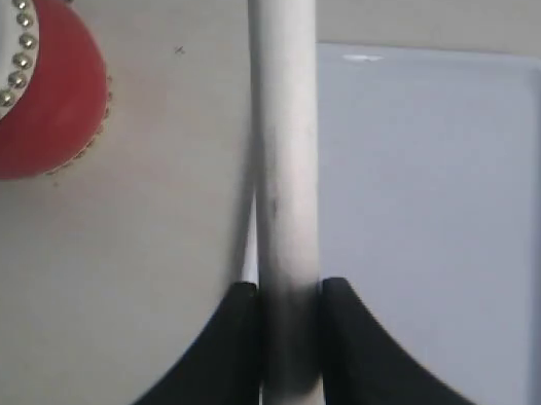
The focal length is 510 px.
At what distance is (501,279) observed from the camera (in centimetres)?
31.8

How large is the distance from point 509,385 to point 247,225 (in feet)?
0.62

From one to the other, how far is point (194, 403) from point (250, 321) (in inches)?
1.07

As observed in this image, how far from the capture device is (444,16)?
0.35 metres

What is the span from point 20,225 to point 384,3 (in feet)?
1.03

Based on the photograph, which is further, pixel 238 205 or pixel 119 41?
pixel 119 41

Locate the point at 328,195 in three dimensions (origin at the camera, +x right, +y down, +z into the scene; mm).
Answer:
(40, -5, 345)

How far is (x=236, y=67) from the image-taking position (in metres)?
0.37

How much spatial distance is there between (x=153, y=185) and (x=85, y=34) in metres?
0.11

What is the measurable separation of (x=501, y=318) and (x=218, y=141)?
21.9 centimetres

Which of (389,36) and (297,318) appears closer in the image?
(297,318)

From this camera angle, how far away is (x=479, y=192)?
12.96 inches

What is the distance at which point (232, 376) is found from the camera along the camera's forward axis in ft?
0.26

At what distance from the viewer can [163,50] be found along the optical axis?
1.268 feet

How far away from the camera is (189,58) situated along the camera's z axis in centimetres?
38.2

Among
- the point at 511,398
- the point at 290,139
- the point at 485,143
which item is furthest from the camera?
the point at 485,143

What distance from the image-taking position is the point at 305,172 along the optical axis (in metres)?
0.10

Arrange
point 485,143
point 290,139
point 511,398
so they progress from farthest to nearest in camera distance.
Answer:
point 485,143
point 511,398
point 290,139

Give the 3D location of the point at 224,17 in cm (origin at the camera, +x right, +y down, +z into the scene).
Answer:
(-3.5, -14.1, 38.3)

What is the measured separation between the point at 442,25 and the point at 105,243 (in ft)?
0.94

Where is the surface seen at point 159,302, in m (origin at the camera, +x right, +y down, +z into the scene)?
(-0.075, 0.068, 0.353)

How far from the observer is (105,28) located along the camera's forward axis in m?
0.40

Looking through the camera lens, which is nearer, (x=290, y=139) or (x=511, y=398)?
(x=290, y=139)
